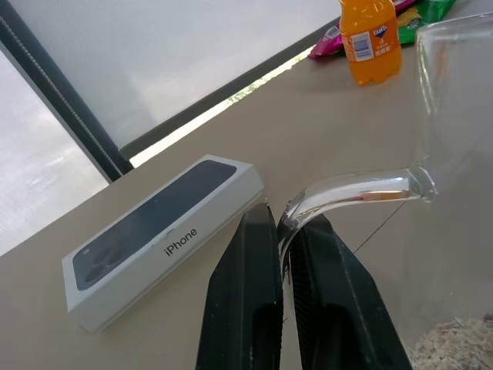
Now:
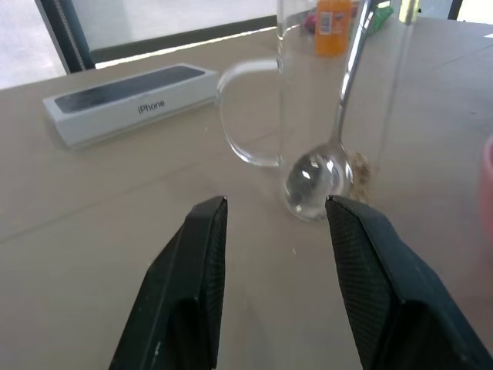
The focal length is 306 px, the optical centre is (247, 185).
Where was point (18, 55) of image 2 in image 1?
[56, 177]
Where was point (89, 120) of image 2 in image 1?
[109, 291]
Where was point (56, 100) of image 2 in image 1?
[74, 260]
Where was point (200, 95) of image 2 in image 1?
[238, 200]
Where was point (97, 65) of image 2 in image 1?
[132, 161]
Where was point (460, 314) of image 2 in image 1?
on the gripper
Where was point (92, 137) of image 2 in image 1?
[119, 308]
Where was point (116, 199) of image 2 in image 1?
out of view
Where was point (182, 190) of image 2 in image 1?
out of view
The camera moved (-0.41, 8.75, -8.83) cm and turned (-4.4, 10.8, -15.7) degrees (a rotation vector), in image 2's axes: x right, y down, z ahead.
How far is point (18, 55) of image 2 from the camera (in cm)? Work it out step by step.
Match in image 1: (56, 177)
Lens distortion: too large to triangulate
Depth by eye ≈ 62.6 cm
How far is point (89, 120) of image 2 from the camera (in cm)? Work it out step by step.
Match in image 1: (109, 291)
Lens distortion: small
With the camera's turn undone = (109, 291) rotated by (4.4, -10.8, 15.7) degrees = (13, 223)
Parallax in y = 223 − 120 = 103 px
Pixels from centre = 223 − 185 = 38 px
Depth = (focal length × move down − pixels from centre × move ahead) ÷ parallax = (306 × 8.75 − 38 × (-8.83)) ÷ 103 = (2677.5 − (-335.54)) ÷ 103 = 3013.04 ÷ 103 = 29.3 cm
